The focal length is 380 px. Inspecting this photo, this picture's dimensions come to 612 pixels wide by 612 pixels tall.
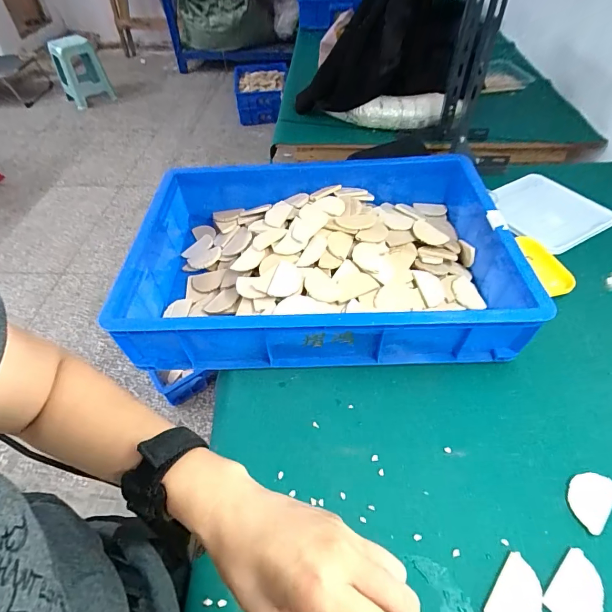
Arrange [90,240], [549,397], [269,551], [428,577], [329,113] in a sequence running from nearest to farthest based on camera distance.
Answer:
[269,551] → [428,577] → [549,397] → [329,113] → [90,240]

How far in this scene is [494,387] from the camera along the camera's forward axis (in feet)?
1.81

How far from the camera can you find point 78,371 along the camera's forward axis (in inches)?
11.53

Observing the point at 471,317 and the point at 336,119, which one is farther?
the point at 336,119

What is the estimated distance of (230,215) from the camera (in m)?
0.81

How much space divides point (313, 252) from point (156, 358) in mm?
299

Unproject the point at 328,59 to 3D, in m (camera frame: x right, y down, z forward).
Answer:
(0.069, -0.741, 1.137)

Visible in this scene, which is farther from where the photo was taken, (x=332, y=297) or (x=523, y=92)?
(x=523, y=92)

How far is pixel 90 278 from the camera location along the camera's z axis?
1.83 m

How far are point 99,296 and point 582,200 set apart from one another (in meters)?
1.86

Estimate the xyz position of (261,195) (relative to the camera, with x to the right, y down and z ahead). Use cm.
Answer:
(-9.3, -23.1, 79.5)

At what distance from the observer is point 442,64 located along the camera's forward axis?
1.05 meters

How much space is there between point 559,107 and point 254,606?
4.762ft

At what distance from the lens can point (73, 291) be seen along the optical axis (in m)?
1.77

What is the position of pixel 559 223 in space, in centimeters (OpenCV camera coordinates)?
(51.6, -16.8, 77.2)

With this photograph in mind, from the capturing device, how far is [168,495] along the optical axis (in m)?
0.24

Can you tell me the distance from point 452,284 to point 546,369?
0.621 ft

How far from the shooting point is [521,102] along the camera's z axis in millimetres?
1191

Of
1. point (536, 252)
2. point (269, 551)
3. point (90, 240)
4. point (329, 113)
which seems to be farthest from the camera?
point (90, 240)

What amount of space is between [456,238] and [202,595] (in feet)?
2.28

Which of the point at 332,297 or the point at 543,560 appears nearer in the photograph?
the point at 543,560

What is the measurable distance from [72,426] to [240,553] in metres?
0.15

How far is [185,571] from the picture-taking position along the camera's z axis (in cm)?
39.9
